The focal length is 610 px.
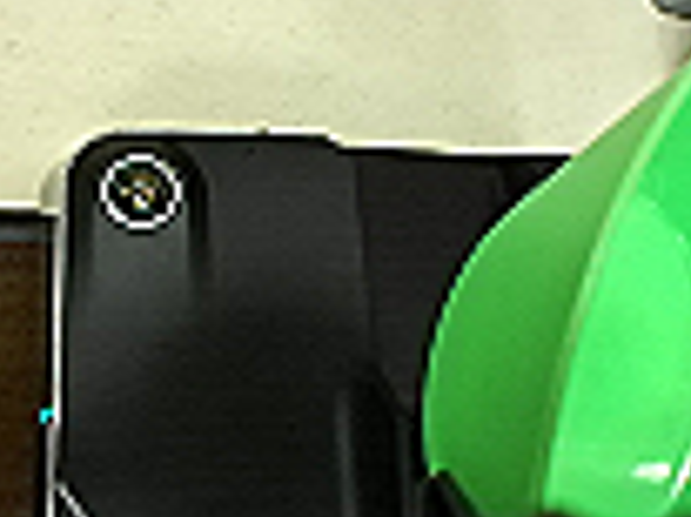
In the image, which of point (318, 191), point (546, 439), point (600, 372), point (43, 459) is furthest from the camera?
point (318, 191)

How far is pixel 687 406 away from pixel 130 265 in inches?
14.22

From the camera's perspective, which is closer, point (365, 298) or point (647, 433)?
point (647, 433)

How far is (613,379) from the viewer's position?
173 mm

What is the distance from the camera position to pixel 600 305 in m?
0.17

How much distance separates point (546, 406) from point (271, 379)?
350 millimetres

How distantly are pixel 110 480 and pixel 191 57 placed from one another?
43.7 cm

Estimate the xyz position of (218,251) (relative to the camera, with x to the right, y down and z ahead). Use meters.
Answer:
(-0.095, -0.005, 0.457)

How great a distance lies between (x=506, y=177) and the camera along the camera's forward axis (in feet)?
2.41

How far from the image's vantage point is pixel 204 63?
0.65 meters

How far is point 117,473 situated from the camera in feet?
1.32

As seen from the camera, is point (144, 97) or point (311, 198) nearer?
point (311, 198)

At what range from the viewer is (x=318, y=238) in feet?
1.59

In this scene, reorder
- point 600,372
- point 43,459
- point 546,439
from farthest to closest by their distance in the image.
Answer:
point 43,459 → point 600,372 → point 546,439

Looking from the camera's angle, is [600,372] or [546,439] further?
[600,372]

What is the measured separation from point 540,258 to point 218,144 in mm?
391

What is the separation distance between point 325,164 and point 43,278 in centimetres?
23.9

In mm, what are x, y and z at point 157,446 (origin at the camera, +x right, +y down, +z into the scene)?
(-125, 125, 412)

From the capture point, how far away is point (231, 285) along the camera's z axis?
0.45 meters

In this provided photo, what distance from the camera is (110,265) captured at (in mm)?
429

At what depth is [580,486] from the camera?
0.559 ft

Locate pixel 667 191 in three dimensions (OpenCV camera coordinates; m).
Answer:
(0.090, -0.019, 0.169)

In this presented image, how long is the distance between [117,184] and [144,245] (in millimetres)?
47
